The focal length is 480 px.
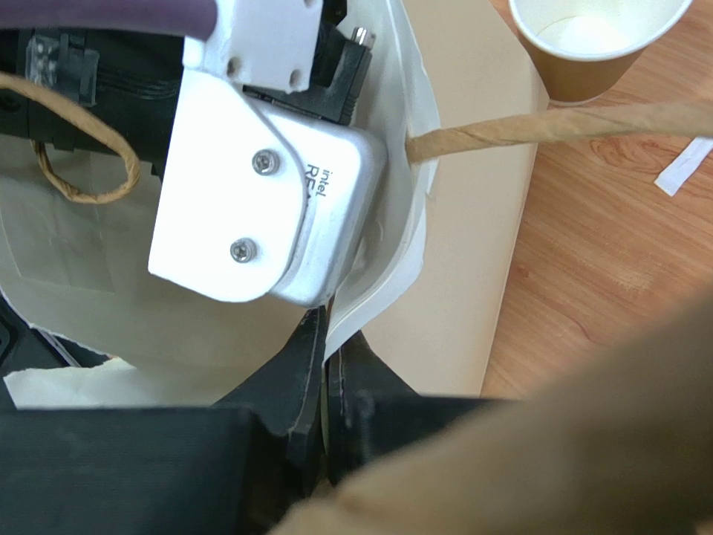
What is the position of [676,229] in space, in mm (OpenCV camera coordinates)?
(202, -24, 313)

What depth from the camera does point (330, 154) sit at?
0.092 metres

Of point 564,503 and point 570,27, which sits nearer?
point 564,503

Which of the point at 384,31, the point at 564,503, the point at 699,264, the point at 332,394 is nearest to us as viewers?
the point at 564,503

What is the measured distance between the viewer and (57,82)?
131 millimetres

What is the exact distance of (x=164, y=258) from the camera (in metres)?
0.103

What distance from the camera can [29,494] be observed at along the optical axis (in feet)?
0.096

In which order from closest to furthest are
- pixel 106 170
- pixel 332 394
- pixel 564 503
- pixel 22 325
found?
1. pixel 564 503
2. pixel 332 394
3. pixel 106 170
4. pixel 22 325

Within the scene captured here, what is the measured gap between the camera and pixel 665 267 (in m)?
0.313

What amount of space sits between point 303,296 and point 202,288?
0.075ft

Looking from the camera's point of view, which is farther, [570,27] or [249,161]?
[570,27]

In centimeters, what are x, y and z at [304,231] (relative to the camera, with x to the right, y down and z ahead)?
(-1.1, -0.7, 9.7)

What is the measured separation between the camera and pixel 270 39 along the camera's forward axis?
0.263 ft

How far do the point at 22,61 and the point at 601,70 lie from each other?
271 millimetres

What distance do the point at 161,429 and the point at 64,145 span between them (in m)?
0.148

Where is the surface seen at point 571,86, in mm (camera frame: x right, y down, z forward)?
(129, -109, 296)

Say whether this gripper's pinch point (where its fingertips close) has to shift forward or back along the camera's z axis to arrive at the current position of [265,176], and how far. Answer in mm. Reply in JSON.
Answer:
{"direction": "back", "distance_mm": 56}

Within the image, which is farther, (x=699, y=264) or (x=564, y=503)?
(x=699, y=264)

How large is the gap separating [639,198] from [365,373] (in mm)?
297

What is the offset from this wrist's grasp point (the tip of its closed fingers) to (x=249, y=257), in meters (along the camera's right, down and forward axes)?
(-0.012, -0.019, -0.051)

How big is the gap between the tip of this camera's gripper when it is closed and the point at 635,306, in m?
0.251

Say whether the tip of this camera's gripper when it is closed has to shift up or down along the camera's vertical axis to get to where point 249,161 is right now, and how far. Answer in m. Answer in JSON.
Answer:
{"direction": "up", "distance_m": 0.037}

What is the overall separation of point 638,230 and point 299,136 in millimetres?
298

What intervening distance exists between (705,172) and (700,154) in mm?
11

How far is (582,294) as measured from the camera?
0.325 meters

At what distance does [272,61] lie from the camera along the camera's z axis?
82mm

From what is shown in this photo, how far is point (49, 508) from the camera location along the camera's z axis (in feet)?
0.095
